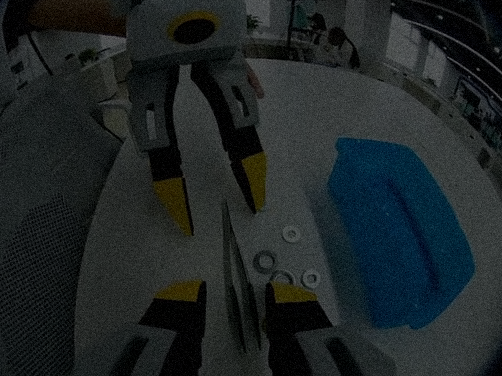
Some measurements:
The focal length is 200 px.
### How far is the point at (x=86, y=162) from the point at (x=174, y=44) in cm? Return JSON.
{"estimate_cm": 19.2}

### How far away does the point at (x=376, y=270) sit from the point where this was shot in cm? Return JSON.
{"estimate_cm": 11.3}

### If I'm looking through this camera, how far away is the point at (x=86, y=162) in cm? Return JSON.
{"estimate_cm": 17.7}

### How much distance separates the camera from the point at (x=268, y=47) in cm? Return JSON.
{"estimate_cm": 182.5}

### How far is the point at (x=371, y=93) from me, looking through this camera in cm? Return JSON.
{"estimate_cm": 49.2}

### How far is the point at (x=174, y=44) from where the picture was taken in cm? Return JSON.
{"estimate_cm": 8.6}

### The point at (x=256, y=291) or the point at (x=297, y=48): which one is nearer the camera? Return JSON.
{"estimate": "point at (x=256, y=291)"}

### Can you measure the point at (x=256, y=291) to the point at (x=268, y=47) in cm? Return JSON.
{"estimate_cm": 241.7}

